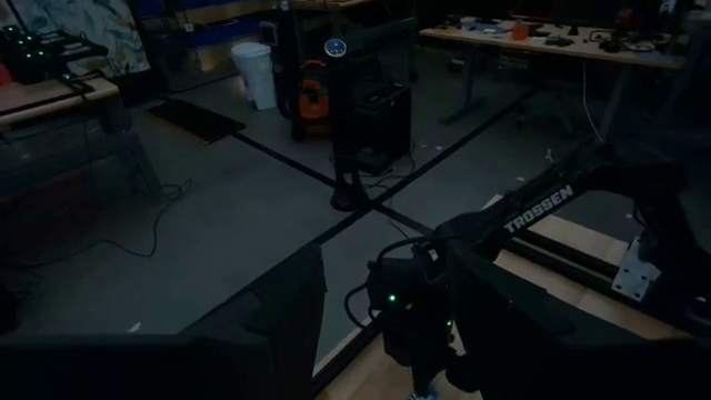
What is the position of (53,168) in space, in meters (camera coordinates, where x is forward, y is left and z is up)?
(2.100, 1.795, 0.206)

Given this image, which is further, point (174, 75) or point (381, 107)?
point (174, 75)

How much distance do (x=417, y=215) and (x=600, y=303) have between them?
1.640 m

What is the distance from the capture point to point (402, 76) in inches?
142.47

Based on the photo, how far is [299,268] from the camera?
0.088 meters

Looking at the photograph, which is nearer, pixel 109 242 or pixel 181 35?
pixel 109 242

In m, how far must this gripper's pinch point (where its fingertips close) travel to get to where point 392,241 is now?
2.038

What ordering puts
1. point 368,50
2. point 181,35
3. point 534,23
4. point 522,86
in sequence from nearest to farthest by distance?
point 534,23, point 368,50, point 522,86, point 181,35

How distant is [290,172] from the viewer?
2.837 metres

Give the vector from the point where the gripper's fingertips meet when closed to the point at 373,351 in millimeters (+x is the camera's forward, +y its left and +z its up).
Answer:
(523, -18, -243)

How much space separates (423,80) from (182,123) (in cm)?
278.1

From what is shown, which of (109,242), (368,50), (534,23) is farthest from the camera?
(368,50)

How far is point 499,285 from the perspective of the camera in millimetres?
79

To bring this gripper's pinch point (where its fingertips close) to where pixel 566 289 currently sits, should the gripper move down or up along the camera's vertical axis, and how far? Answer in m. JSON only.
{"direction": "down", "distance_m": 0.153}

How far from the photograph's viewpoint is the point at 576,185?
43.0 cm

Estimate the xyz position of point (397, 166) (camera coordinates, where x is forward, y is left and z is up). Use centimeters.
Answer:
(281.8, -30.8, 29.0)

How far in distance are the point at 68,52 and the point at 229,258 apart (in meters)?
1.596

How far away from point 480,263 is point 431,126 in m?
3.402

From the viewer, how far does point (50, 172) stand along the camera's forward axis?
2.104 m

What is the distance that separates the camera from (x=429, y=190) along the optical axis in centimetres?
252.6

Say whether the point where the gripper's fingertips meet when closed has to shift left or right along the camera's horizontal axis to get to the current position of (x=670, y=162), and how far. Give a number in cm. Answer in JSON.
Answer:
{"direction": "right", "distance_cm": 36.2}

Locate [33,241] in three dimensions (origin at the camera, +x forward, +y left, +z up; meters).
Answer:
(2.329, 2.121, -0.252)

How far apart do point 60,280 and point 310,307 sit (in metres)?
2.620

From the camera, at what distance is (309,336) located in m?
0.084

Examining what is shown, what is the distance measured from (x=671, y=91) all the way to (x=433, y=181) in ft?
5.100

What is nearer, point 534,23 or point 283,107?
point 534,23

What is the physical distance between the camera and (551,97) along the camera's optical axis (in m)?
3.647
